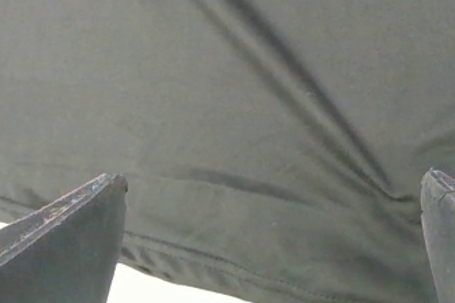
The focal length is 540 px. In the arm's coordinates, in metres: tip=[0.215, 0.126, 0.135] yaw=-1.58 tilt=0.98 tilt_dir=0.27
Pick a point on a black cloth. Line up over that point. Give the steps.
Black cloth: pixel (263, 2)
Spot straight below the gripper: (372, 167)
Offset right in the picture ≈ -0.057 m
Offset up in the picture ≈ 0.086 m
Picture right, in the arm's axes = (cos(yaw), sin(yaw)) = (cos(-1.58), sin(-1.58)) = (-0.009, -1.000)
Picture up, in the arm's axes = (-sin(yaw), cos(yaw)) = (1.000, -0.009)
Move = offset right × picture right + offset up × picture up = -0.057 × (-0.009, -1.000) + 0.086 × (1.000, -0.009) = (0.087, 0.056) m
Target = tip + move = (0.215, 0.126) + (0.087, 0.056) = (0.302, 0.182) m
Length of the move = √(0.087² + 0.056²) = 0.103 m
Lined up before the move (within 0.02 m)? 0.103 ≥ 0.02, so no
